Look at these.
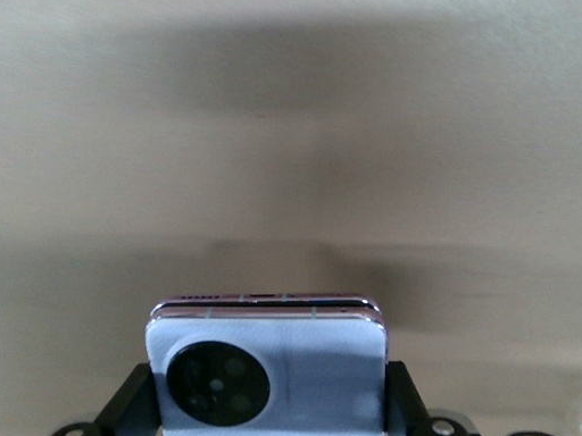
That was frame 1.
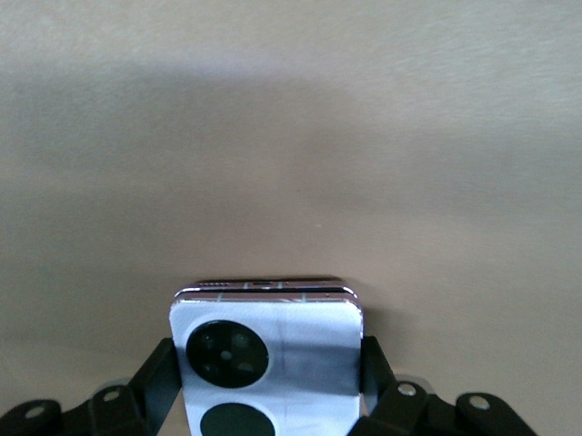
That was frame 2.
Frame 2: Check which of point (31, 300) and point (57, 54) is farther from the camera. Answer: point (31, 300)
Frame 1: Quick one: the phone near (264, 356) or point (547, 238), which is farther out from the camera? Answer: point (547, 238)
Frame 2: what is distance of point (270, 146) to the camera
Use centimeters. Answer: about 13 cm
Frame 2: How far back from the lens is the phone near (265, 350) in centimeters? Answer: about 13 cm
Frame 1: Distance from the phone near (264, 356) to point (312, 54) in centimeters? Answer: about 11 cm
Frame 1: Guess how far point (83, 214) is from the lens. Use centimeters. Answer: about 21 cm
